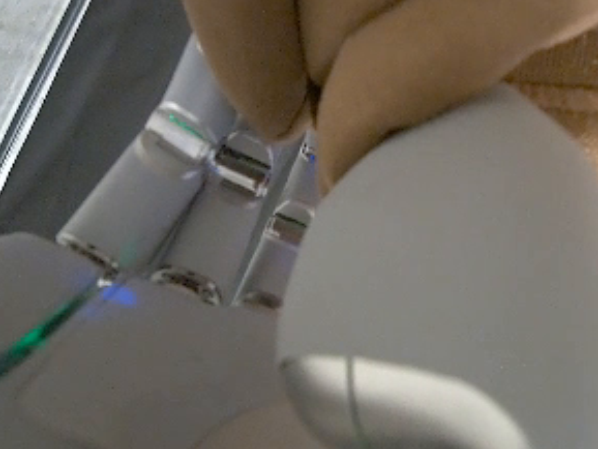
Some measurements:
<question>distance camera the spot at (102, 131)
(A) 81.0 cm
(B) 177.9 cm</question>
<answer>A</answer>
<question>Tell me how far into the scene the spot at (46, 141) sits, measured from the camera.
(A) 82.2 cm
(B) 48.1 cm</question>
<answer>A</answer>
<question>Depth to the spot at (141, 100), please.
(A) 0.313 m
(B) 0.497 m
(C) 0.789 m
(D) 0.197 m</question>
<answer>C</answer>
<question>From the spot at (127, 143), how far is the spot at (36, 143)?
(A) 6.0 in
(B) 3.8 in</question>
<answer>A</answer>
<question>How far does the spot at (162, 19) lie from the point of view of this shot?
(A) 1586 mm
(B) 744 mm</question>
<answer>B</answer>
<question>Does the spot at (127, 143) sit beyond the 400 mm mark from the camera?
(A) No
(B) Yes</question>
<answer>B</answer>
